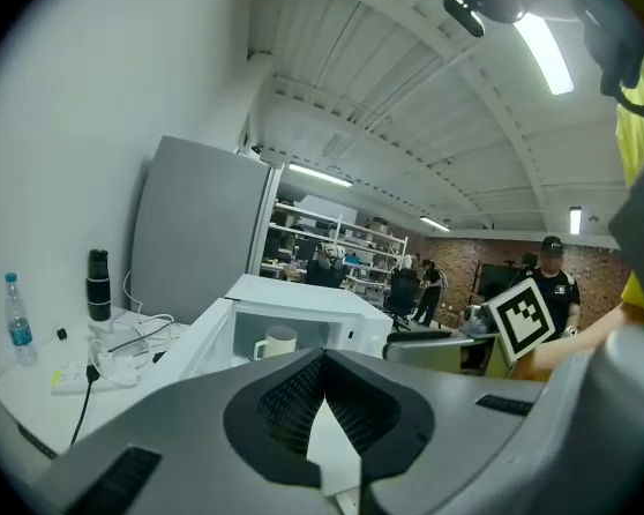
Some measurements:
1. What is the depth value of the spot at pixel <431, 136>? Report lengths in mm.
1746 millimeters
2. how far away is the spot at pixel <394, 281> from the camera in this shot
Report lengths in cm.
326.9 centimeters
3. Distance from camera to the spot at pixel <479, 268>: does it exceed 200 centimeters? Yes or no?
yes
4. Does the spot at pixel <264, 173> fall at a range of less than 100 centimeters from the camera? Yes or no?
yes
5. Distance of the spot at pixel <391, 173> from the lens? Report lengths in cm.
303.3 centimeters
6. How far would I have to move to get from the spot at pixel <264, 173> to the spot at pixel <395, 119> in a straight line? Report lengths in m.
1.967 meters
